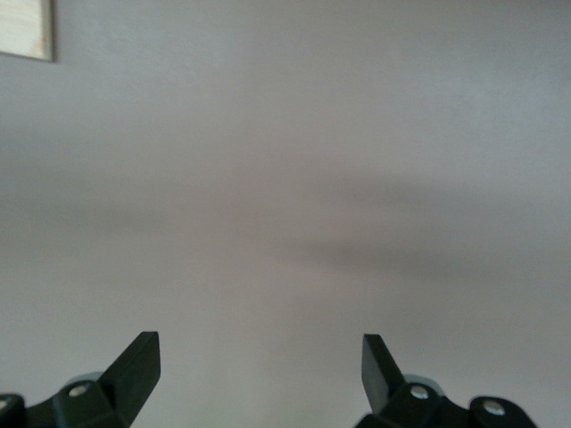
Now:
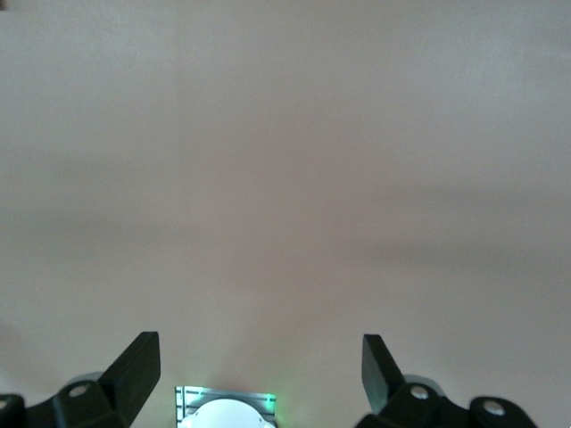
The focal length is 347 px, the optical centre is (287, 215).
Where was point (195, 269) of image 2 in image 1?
[232, 340]
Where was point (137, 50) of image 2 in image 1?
[200, 115]
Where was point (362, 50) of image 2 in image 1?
[435, 136]
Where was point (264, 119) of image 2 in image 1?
[327, 195]
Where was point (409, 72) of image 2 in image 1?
[478, 161]
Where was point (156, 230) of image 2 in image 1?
[195, 299]
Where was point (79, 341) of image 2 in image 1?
hidden
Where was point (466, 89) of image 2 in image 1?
[529, 181]
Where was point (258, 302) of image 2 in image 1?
[295, 375]
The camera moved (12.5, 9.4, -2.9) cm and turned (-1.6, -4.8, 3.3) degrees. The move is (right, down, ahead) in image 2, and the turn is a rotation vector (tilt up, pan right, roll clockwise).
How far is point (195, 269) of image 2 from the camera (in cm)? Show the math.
Same point in image 1: (232, 340)
Lens distortion: small
Without the rotation = (232, 340) rotated by (1.6, 4.8, -3.3) degrees = (269, 330)
Disparity in x = 269 - 195 = 74 px
Pixels from centre = 269 - 287 = -18 px
Depth = (focal length × move right - pixels from centre × move ahead) / disparity = (347 × 12.5 - (-18) × (-2.9)) / 74 = (4337.5 - 52.2) / 74 = 4285.3 / 74 = 57.9 cm
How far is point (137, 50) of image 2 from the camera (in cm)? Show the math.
Same point in image 1: (200, 115)
Lens distortion: small
Without the rotation = (200, 115) rotated by (1.6, 4.8, -3.3) degrees = (224, 111)
Disparity in x = 224 - 137 = 87 px
Pixels from centre = 224 - 287 = -63 px
Depth = (focal length × move right - pixels from centre × move ahead) / disparity = (347 × 12.5 - (-63) × (-2.9)) / 87 = (4337.5 - 182.7) / 87 = 4154.8 / 87 = 47.8 cm
